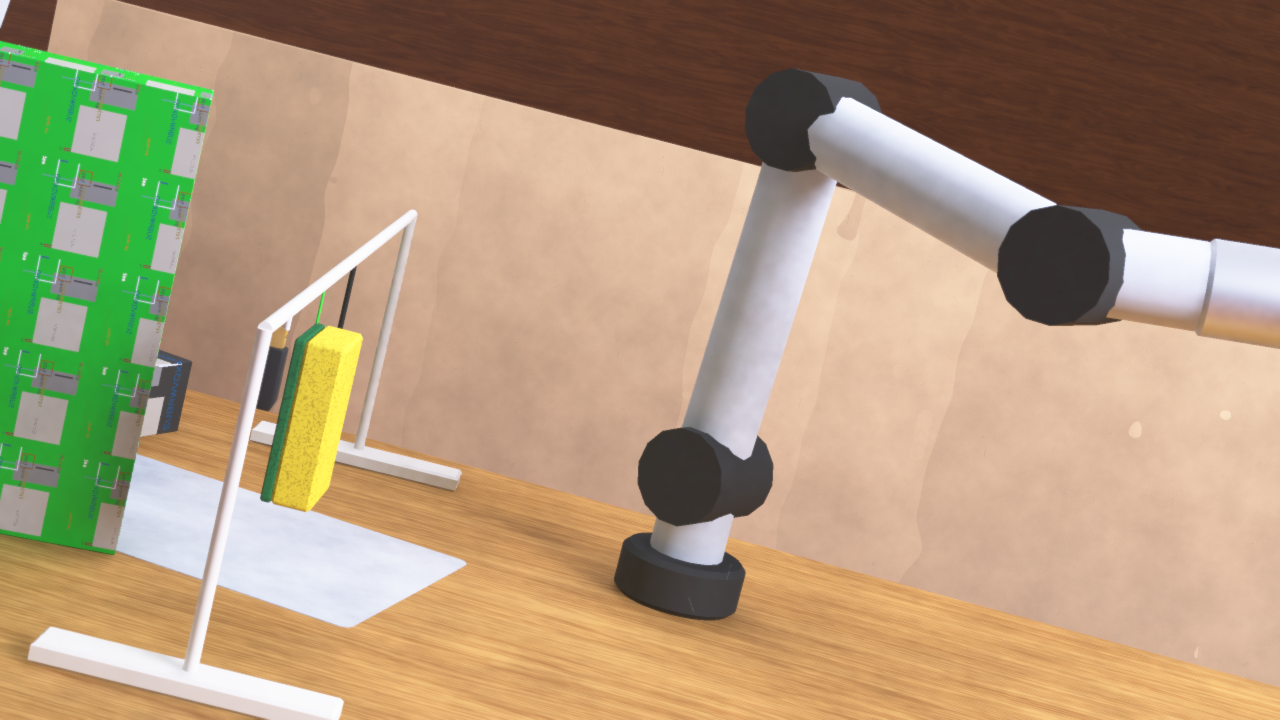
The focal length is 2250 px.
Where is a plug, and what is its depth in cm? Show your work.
Location: (273, 370)
Edges: (264, 410), (283, 325)
Size in pixels = √((283 − 264)² + (410 − 325)²) = 87 px
Real size ≈ 4.7 cm
Depth = focal length × real size ÷ size in pixels = 2250 × 4.7 ÷ 87 = 121.6 cm
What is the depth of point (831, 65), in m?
5.27
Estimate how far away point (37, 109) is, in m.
1.29
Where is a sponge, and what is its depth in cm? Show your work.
Location: (311, 417)
Edges: (290, 507), (331, 327)
Size in pixels = √((331 − 290)² + (507 − 327)²) = 185 px
Real size ≈ 10.6 cm
Depth = focal length × real size ÷ size in pixels = 2250 × 10.6 ÷ 185 = 128.9 cm
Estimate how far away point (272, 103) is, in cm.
201.8
